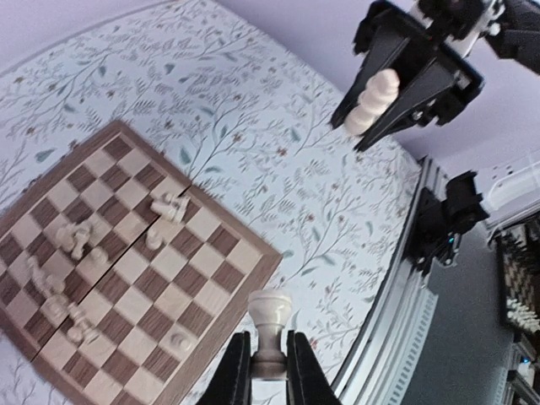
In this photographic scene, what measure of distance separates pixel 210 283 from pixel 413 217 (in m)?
0.412

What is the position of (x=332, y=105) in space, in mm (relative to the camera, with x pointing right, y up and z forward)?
(134, 192, 564)

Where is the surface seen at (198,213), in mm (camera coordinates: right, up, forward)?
(-82, -17, 332)

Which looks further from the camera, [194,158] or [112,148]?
[194,158]

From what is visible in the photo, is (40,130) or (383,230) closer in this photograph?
(40,130)

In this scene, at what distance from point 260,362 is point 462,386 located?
22.85 inches

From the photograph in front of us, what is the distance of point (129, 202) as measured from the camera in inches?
11.93

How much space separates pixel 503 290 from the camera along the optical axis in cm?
54.3

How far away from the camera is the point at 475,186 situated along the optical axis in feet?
1.264

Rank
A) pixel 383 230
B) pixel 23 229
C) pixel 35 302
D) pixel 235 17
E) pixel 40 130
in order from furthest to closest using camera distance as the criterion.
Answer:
pixel 235 17
pixel 383 230
pixel 40 130
pixel 23 229
pixel 35 302

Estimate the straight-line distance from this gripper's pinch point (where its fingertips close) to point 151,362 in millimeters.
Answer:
219

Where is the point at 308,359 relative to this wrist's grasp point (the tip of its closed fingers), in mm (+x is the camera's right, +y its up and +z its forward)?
(11, 6, -20)

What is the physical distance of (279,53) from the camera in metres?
0.583

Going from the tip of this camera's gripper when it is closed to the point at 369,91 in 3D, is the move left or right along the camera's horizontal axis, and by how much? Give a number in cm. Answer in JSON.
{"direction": "right", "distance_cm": 5.2}

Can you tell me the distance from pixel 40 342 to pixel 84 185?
0.601 feet

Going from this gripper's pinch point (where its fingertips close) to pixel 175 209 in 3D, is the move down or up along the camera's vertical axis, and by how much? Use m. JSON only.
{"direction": "up", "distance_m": 0.040}

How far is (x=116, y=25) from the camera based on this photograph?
17.65 inches

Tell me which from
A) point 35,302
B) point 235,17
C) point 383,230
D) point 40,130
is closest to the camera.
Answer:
point 35,302

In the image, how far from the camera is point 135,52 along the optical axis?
1.427ft

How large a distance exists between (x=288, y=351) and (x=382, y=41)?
0.594 feet

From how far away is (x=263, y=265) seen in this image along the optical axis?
335mm

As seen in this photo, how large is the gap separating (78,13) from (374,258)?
27.86 inches

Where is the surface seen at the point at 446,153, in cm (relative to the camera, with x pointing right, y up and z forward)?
(44.0, 11.2, 61.1)

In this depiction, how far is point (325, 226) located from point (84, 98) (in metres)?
0.419

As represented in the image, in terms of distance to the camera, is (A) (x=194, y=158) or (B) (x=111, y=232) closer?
(B) (x=111, y=232)

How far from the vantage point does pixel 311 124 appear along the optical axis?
51.3 cm

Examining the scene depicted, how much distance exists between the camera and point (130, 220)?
29.5 centimetres
